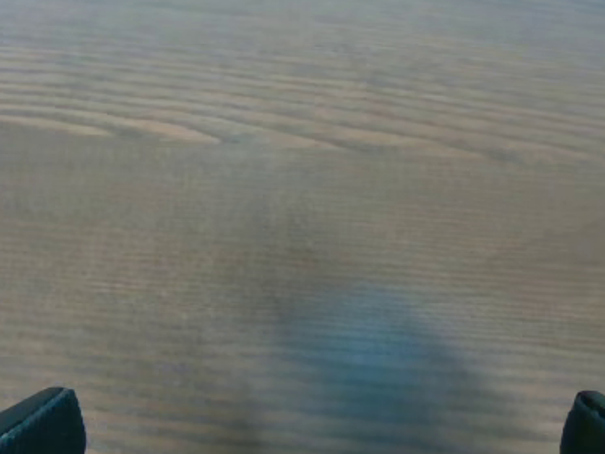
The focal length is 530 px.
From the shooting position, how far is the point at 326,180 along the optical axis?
0.963ft

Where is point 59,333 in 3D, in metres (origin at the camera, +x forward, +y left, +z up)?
(0.225, 0.103, -0.045)

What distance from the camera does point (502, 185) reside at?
302 mm

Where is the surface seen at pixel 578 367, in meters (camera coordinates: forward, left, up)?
(0.232, -0.124, -0.063)

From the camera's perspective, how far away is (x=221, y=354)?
225mm

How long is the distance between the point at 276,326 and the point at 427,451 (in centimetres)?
8.1

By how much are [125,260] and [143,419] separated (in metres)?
0.078

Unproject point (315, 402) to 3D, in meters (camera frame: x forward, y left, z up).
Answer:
(0.214, -0.005, -0.072)

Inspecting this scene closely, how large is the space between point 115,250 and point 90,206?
3.2 centimetres

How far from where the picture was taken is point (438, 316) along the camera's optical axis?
0.798ft

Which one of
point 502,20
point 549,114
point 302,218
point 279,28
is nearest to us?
point 302,218

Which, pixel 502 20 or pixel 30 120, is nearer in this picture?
pixel 30 120

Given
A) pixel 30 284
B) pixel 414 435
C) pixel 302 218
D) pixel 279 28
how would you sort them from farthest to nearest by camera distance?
pixel 279 28, pixel 302 218, pixel 30 284, pixel 414 435

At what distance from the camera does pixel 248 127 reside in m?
0.316

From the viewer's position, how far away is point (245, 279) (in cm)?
24.9

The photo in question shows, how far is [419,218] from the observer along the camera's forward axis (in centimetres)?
28.1

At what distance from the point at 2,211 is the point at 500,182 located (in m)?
0.267

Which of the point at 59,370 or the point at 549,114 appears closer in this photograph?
the point at 59,370

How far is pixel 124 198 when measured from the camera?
0.899ft

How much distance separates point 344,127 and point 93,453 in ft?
0.718

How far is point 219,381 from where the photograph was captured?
0.217 m

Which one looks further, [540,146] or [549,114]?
[549,114]

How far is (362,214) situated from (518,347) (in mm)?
101
